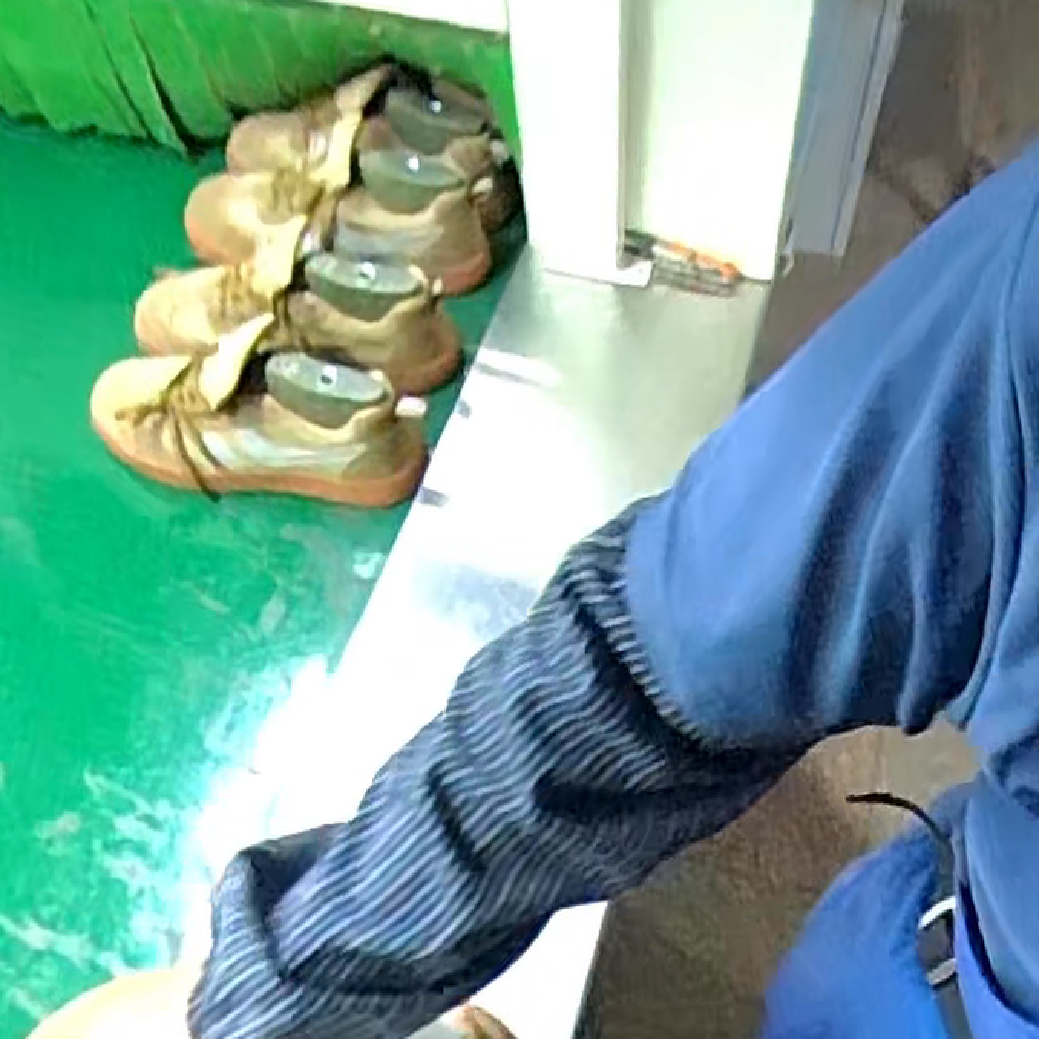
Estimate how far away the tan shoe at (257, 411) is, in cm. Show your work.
Opposite edges: (87, 401), (425, 428)
Physical size across the line of sight ≈ 26.5 cm
Apparent size = √((425 − 87)² + (428 − 401)²) = 339 px
Focal length ≈ 1180 px
Depth = focal length × physical size ÷ apparent size = 1180 × 26.5 ÷ 339 = 92.2 cm
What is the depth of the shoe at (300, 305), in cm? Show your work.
Opposite edges: (139, 294), (461, 346)
Physical size across the line of sight ≈ 26.7 cm
Apparent size = √((461 − 139)² + (346 − 294)²) = 326 px
Depth = focal length × physical size ÷ apparent size = 1180 × 26.7 ÷ 326 = 96.6 cm
